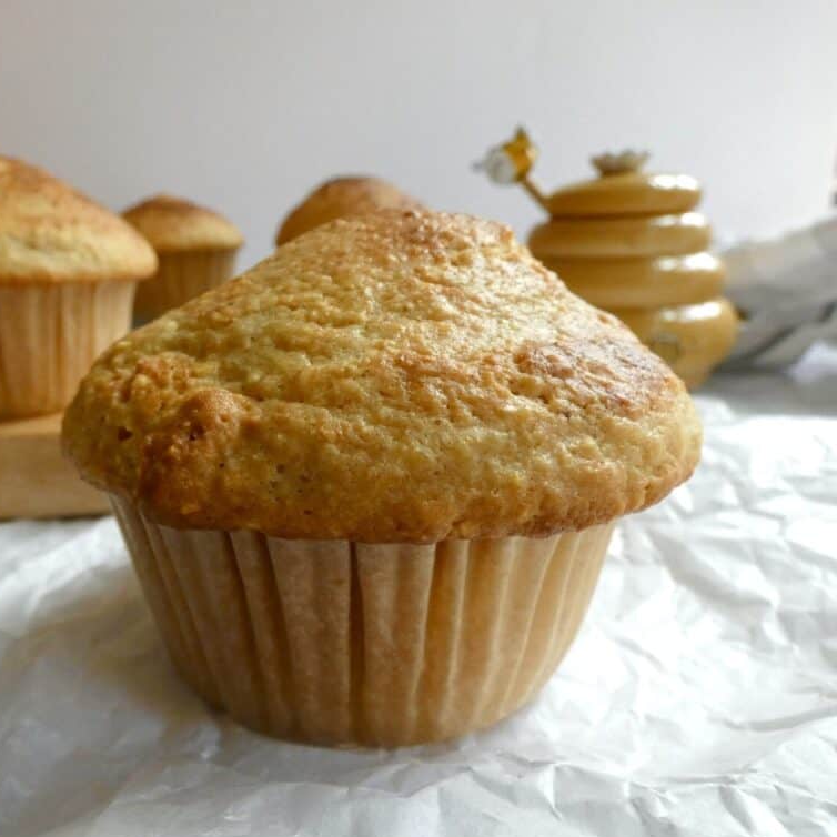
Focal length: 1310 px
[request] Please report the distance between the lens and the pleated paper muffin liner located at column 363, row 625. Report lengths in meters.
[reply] Roughly 0.182 meters.
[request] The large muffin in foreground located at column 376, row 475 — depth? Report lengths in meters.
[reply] It's 0.168 meters away.
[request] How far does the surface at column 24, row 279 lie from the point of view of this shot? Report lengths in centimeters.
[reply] The surface at column 24, row 279 sits about 25.4 centimeters away.
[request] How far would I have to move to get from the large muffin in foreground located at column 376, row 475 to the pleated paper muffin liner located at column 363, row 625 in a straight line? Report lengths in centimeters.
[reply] Around 2.6 centimeters.
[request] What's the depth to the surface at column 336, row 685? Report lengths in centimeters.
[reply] That's 18.6 centimeters.
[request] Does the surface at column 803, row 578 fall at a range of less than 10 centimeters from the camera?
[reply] No.
